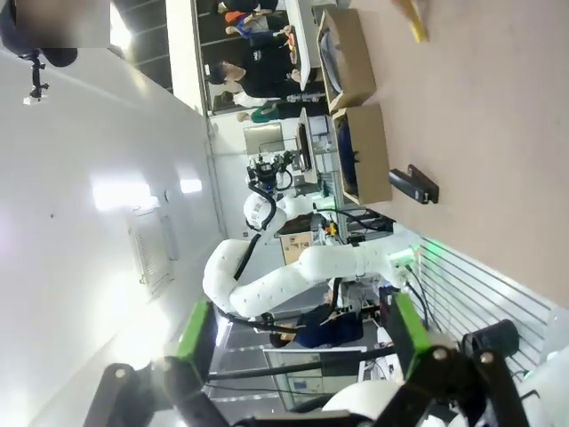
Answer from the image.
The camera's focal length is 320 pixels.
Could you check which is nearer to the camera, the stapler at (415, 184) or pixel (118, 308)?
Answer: It's the stapler at (415, 184).
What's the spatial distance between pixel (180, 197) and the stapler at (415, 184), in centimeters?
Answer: 404.3 cm or so.
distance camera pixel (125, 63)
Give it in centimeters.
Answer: Its depth is about 301.7 cm.
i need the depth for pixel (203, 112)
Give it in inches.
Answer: I'd estimate 215.9 in.
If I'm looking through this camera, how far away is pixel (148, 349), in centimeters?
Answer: Around 266.5 cm.
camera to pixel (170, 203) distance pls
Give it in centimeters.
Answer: Looks like 383.2 cm.
